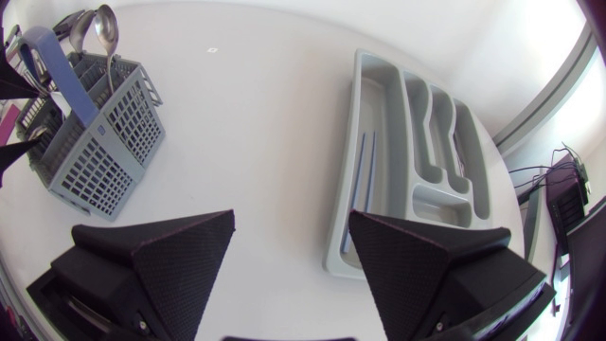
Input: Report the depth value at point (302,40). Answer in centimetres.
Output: Roughly 42.5cm.
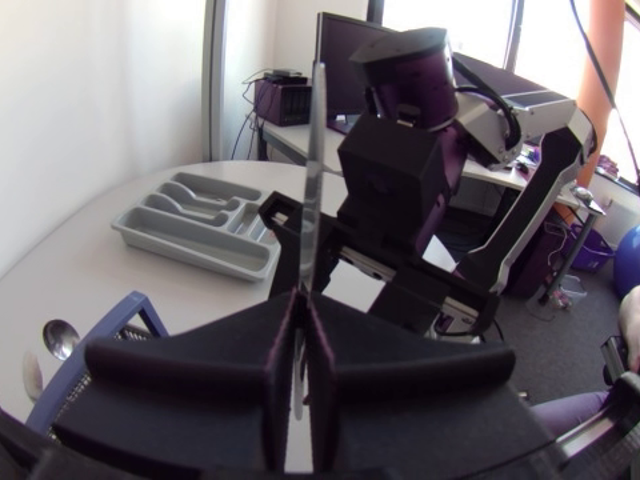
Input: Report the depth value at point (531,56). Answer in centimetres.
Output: Roughly 161.6cm.
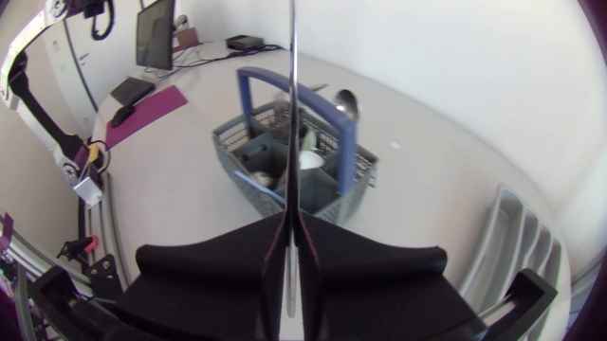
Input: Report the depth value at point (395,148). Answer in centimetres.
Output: Roughly 46.3cm.
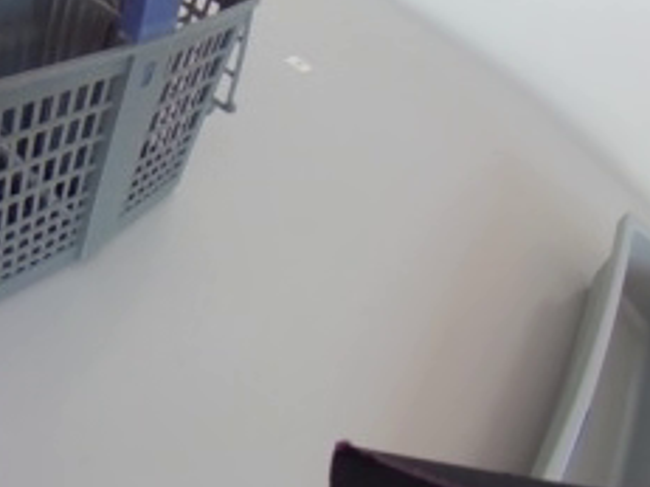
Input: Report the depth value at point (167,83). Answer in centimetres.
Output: Roughly 23.0cm.
